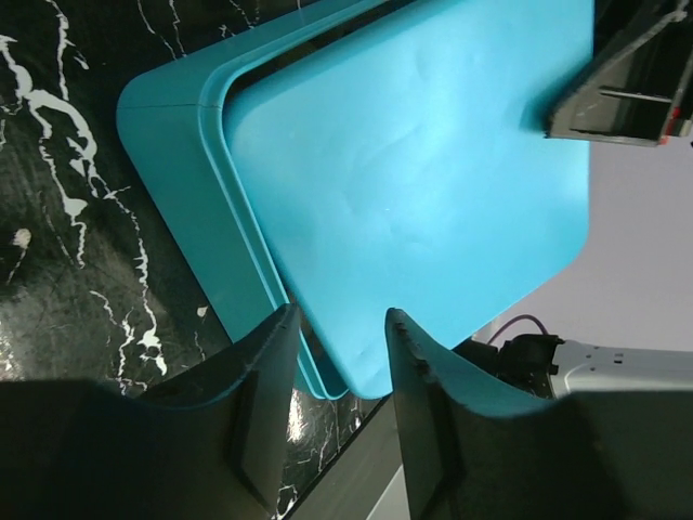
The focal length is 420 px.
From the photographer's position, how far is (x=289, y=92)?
150mm

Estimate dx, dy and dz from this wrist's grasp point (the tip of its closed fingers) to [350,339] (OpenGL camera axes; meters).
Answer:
(0.003, -0.019, -0.064)

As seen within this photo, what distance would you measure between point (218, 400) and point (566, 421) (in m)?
0.049

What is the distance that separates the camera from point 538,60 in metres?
0.190

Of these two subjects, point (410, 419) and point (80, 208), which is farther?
point (80, 208)

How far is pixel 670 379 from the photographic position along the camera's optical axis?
0.423 m

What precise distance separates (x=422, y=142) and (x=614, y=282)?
27.74 inches

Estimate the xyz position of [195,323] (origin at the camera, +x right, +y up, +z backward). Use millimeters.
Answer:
(-80, -31, -221)

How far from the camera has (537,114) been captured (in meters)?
0.204

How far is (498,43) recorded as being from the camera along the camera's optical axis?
178 millimetres

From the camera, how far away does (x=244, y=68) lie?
0.147 m

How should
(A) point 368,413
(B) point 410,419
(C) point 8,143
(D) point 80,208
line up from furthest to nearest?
(A) point 368,413, (D) point 80,208, (C) point 8,143, (B) point 410,419

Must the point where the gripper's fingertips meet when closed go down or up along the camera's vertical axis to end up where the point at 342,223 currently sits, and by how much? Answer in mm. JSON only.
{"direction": "up", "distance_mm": 37}

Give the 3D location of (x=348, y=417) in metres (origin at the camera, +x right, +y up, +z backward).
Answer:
(0.000, -0.141, -0.386)

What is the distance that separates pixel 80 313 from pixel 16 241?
37 mm

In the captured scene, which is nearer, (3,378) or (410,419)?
(410,419)

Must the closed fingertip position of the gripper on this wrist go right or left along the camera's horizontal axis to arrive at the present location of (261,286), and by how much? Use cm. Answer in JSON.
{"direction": "left", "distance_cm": 3.6}

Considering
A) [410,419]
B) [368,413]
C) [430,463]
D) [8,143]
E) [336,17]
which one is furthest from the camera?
[368,413]

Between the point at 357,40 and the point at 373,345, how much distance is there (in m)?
0.142

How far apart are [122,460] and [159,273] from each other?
17.3cm

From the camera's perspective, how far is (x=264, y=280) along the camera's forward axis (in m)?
0.184

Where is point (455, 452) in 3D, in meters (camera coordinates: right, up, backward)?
(0.016, -0.028, -0.062)

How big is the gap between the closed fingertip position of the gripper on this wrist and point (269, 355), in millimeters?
55

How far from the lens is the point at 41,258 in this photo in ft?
0.510

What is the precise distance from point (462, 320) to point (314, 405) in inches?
5.92

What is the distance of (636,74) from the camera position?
0.215 metres

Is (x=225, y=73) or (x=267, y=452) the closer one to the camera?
(x=267, y=452)
